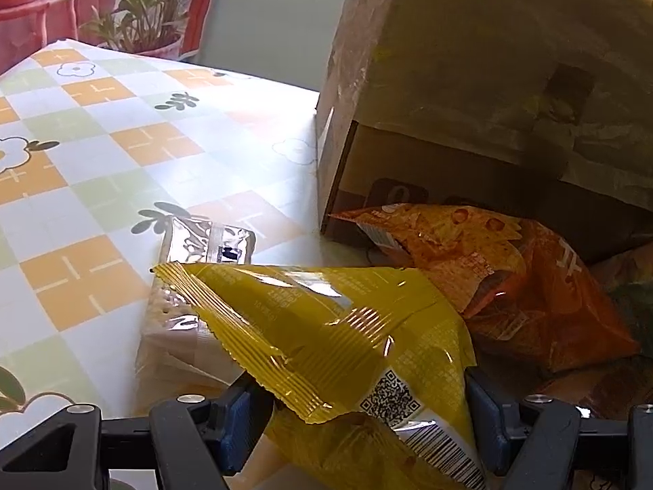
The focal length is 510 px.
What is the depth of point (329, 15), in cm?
148.9
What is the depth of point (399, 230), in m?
0.230
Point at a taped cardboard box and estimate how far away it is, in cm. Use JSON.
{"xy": [509, 68], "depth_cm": 22.2}
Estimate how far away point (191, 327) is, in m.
0.181
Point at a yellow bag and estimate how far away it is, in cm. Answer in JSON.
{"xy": [374, 347], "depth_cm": 12.6}
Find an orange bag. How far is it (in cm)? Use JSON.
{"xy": [521, 289], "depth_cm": 22.4}
